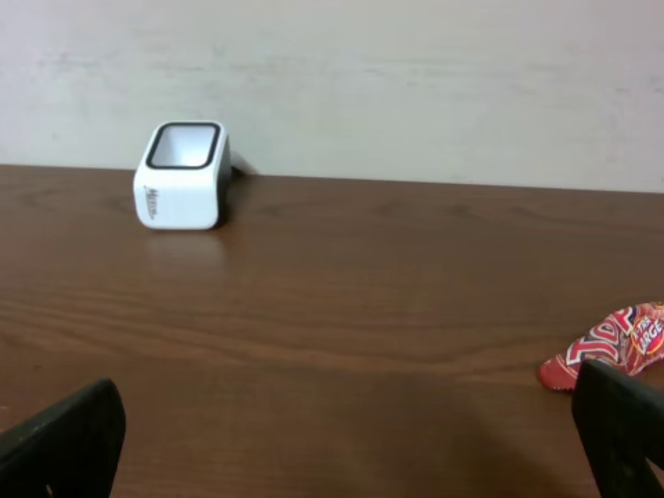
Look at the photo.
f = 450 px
Determine the axial distance between the fingertips and the red wrapper near (642, 331). (Unit: cm) Approx. 19.7 centimetres.
Q: lateral offset of the red wrapper near (642, 331) from the end effector's fingertips. (Unit: cm) Right: 22.0 centimetres.
